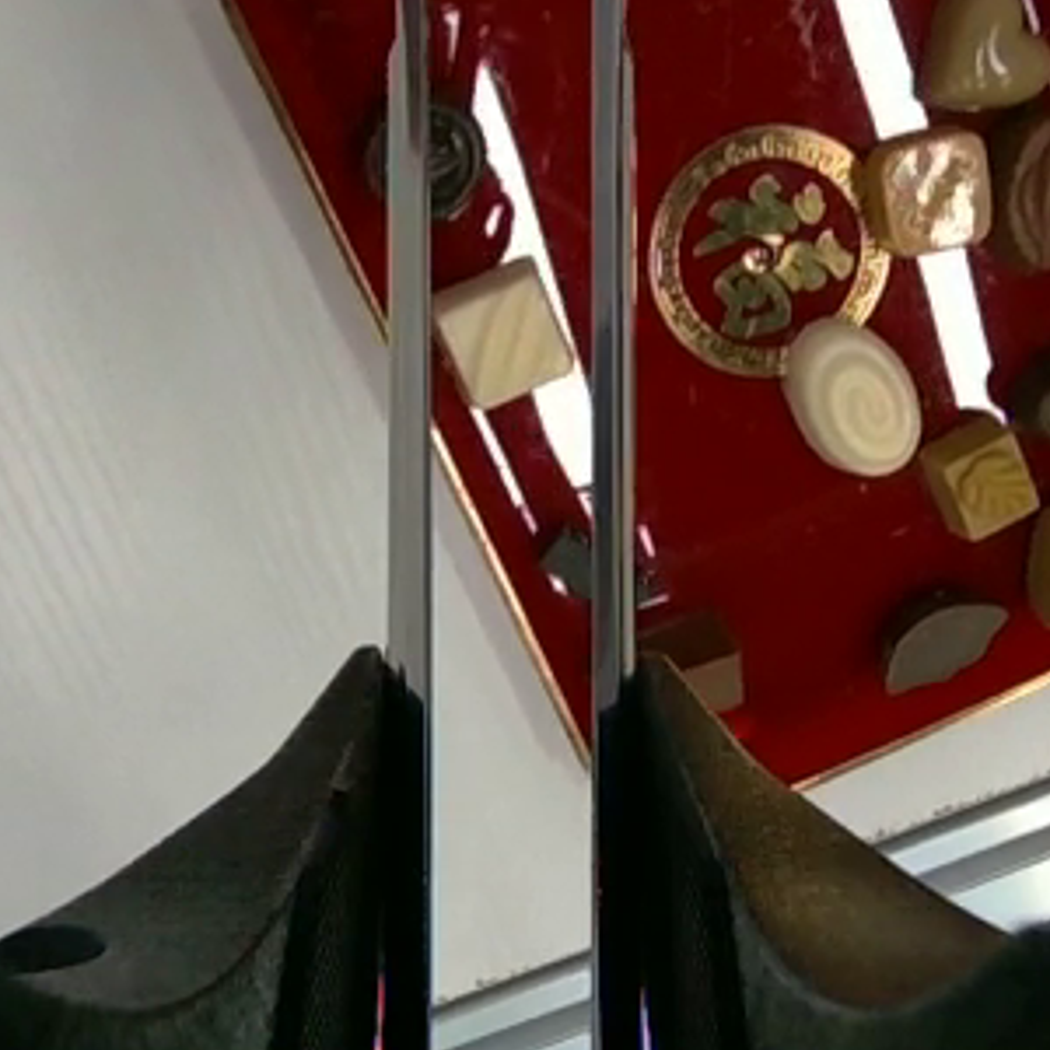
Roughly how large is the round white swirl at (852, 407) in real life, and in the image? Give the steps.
Physical size ≈ 3.3 cm
Edges: (852, 323), (852, 470)
Size in the image = 470 - 323 = 147 px
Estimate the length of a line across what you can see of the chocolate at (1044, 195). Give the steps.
Physical size ≈ 3.3 cm
Edges: (1044, 113), (1044, 267)
Size in the image = 267 - 113 = 154 px
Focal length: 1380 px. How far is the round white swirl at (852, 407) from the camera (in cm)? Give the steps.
Distance = focal length · physical size / size in the image = 1380 · 3.3 / 147 = 31.0 cm
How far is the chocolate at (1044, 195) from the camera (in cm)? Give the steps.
Distance = focal length · physical size / size in the image = 1380 · 3.3 / 154 = 29.6 cm
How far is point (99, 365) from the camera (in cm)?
29.8
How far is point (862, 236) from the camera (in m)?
0.307
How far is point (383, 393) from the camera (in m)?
0.307
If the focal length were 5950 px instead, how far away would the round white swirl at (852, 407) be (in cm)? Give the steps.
Distance = focal length · physical size / size in the image = 5950 · 3.3 / 147 = 133.6 cm
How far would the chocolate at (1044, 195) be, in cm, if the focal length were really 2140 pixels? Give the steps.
Distance = focal length · physical size / size in the image = 2140 · 3.3 / 154 = 45.9 cm
